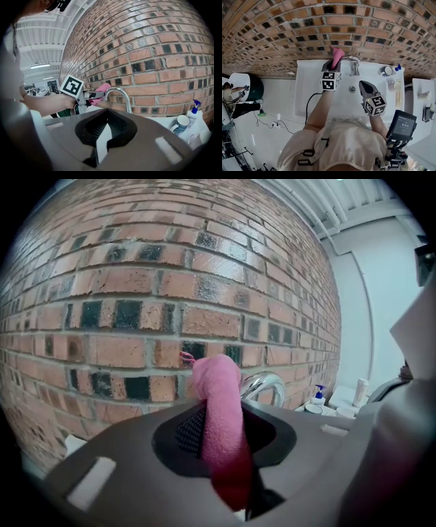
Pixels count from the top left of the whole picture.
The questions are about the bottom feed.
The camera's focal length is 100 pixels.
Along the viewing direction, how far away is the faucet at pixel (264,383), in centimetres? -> approx. 12.7 cm
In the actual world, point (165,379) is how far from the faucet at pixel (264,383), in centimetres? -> approx. 15.6 cm
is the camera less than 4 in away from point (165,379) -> no
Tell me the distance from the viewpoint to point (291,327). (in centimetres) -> approx. 27.8 cm
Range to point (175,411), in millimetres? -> approx. 70 mm
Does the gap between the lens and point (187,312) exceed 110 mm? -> yes
